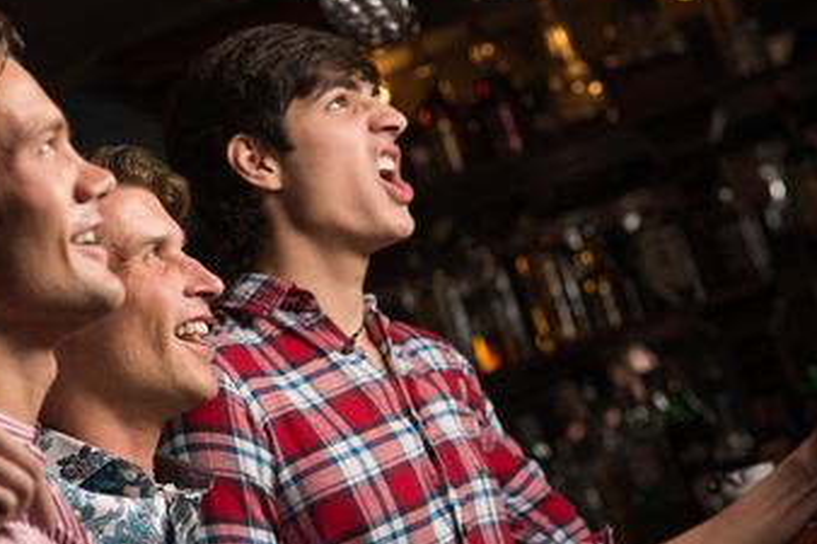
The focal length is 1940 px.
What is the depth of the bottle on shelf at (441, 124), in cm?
439.1
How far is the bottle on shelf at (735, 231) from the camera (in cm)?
414.5
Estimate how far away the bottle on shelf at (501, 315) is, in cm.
432.0
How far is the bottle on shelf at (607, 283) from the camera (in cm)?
428.9
